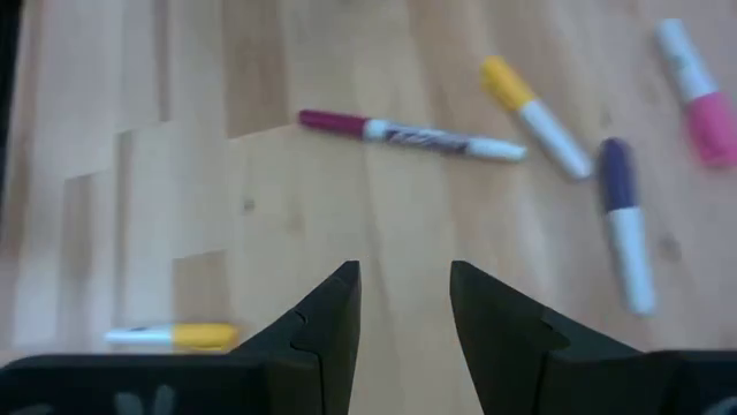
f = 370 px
(1) Tapping the blue-capped marker at (615, 163) on its right side as the camera sees it: will that move the blue-capped marker at (615, 163) away from the pink marker at (374, 130)?
Solution: no
(2) With pixel columns counted from the left edge, is the centre column minus the blue-capped marker at (615, 163)'s column negative or positive?
Solution: negative
